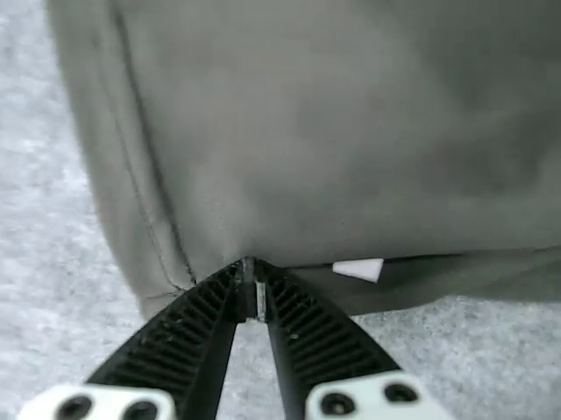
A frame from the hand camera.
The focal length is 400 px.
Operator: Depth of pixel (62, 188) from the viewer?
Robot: 12.7 cm
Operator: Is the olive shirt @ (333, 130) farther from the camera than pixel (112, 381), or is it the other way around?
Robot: The olive shirt @ (333, 130)
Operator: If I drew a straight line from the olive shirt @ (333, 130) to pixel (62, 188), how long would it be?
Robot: 8.6 cm
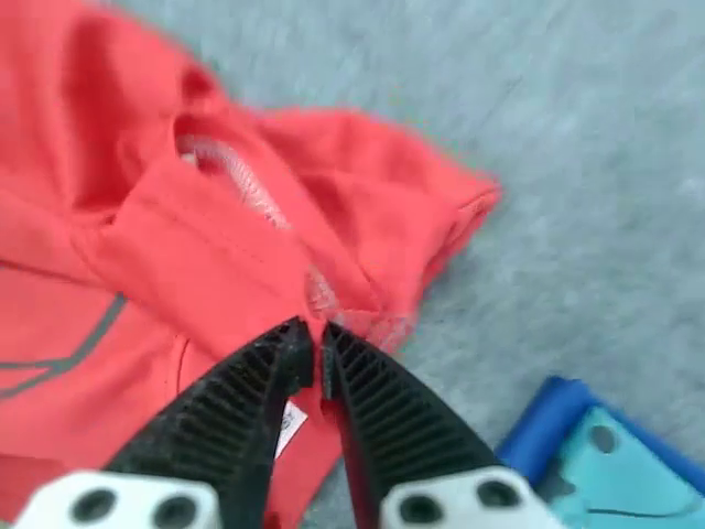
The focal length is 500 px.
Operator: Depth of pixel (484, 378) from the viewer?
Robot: 21.1 cm
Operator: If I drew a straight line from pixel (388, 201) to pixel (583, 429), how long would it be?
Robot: 11.7 cm
